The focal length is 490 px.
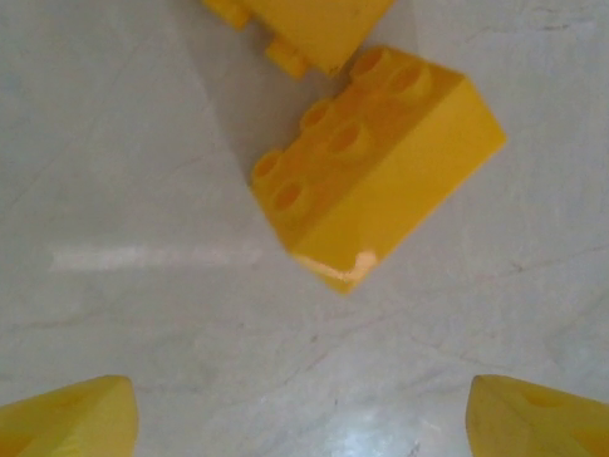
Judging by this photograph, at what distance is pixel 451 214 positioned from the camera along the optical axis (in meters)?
0.148

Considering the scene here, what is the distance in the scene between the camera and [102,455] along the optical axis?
0.079 metres

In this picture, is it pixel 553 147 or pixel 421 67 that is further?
pixel 553 147

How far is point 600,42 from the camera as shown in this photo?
13.5 centimetres

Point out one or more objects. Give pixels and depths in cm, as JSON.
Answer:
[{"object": "small yellow plastic brick", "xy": [374, 170], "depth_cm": 9.3}]

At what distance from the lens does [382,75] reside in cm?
10.4

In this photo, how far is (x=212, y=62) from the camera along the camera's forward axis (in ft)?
0.341

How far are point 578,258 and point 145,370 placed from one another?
0.499 ft

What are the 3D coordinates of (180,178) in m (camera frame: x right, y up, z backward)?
(-0.029, 0.012, -0.114)

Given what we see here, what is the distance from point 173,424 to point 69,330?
0.159 ft

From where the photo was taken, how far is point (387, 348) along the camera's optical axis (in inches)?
6.59

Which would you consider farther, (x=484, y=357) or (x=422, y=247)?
(x=484, y=357)

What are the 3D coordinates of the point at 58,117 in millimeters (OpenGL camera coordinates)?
(-50, 23, -99)

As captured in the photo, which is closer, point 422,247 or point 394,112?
point 394,112

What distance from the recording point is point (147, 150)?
108 mm

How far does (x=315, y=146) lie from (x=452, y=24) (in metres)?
0.048

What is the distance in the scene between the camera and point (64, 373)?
130 mm

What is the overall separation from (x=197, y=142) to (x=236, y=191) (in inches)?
0.63
